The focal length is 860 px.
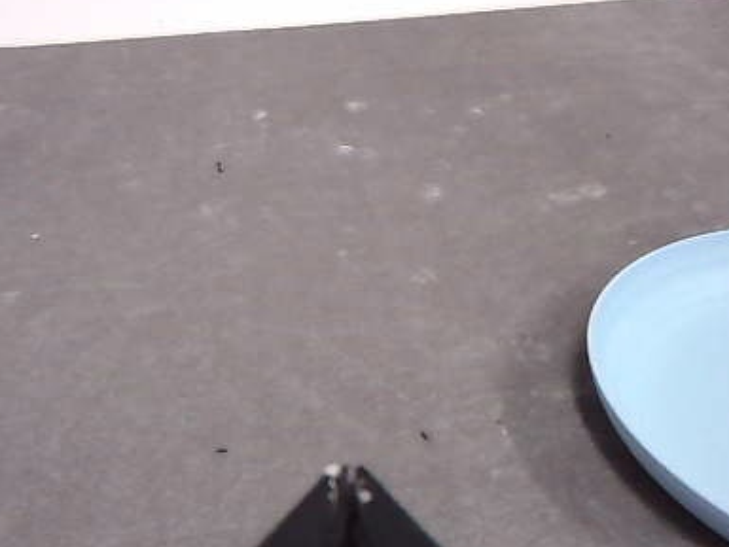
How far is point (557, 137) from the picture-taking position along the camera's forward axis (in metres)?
0.530

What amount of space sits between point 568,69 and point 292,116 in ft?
0.687

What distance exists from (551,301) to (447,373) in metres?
0.071

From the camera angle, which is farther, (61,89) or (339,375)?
(61,89)

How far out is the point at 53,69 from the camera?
0.658 metres

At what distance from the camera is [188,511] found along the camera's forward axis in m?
0.274

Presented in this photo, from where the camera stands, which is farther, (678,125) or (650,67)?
(650,67)

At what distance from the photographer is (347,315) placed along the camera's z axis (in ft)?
1.212

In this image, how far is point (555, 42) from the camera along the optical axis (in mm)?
683

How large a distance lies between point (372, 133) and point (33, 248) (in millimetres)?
219

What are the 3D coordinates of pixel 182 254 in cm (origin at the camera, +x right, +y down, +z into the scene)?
(-8.8, -0.9, 41.6)

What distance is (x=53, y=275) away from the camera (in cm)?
40.1

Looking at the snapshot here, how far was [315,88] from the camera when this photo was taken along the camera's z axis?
0.611m

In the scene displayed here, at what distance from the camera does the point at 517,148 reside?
20.37 inches

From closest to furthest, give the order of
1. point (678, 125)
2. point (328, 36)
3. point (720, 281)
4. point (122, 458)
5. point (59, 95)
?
1. point (122, 458)
2. point (720, 281)
3. point (678, 125)
4. point (59, 95)
5. point (328, 36)

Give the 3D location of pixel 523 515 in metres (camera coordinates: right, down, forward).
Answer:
(0.051, 0.077, 0.272)

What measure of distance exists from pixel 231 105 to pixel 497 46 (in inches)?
8.68

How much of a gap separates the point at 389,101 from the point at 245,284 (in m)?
0.239

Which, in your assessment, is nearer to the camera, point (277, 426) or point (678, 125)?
point (277, 426)

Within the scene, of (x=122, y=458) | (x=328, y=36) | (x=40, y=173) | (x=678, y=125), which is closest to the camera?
(x=122, y=458)

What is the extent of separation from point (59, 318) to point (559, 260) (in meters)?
0.228

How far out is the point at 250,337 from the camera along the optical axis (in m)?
0.356

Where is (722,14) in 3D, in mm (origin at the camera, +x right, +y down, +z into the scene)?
(293, -212, 728)
